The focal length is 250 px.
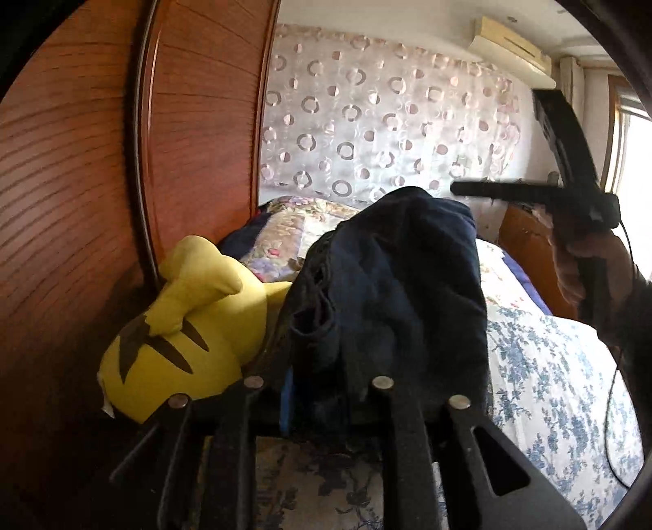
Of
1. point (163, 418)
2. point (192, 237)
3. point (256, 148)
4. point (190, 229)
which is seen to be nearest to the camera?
point (163, 418)

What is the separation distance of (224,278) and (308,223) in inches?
27.39

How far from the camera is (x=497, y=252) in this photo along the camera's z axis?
1.232m

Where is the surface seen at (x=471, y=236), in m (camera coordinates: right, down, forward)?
(0.151, -0.038, 0.217)

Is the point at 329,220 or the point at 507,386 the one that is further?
the point at 329,220

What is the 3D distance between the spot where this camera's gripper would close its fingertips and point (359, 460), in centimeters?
10.7

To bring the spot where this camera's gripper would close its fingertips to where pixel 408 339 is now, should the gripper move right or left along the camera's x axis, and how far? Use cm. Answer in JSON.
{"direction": "right", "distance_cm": 6.1}

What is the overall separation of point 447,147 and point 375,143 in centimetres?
59.7

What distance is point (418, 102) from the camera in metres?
1.479

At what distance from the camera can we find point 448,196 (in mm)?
1842

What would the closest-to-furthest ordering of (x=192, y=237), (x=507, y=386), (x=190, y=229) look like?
(x=507, y=386) → (x=192, y=237) → (x=190, y=229)

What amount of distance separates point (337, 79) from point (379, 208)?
1.840m

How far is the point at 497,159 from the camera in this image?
61.54 inches

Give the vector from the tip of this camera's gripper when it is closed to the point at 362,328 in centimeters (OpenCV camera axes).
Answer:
(2.8, 0.0, 2.8)

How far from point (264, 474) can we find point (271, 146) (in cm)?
208.2

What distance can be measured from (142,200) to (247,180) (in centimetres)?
62.4

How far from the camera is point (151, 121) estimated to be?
382 mm

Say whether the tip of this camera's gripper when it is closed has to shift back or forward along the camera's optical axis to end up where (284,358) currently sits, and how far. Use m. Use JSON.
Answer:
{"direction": "back", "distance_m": 0.043}

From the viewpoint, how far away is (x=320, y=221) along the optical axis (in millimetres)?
1105

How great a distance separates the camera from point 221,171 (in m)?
0.774

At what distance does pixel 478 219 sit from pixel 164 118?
2274 mm

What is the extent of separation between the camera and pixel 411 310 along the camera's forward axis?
6.86 inches

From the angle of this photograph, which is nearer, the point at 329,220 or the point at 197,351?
the point at 197,351

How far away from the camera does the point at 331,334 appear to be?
92 mm

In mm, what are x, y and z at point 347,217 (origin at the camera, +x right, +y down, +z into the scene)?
(139, -284, 1229)

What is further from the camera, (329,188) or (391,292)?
(329,188)

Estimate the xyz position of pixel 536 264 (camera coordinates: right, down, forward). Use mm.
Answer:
(1625, -77, 1364)
